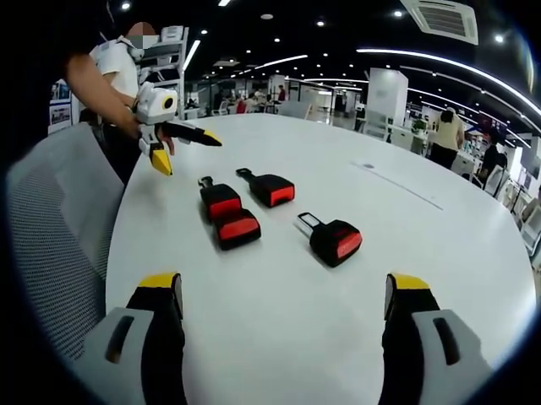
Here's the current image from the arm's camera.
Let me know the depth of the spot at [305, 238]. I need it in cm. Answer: 23.5 centimeters
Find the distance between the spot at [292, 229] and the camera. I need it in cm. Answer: 25.1 centimeters
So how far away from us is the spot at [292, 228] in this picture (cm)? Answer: 25.2 centimeters
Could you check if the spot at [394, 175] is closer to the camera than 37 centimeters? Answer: nope
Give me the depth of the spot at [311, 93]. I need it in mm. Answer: 5527 millimeters
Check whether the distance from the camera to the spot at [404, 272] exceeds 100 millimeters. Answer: yep
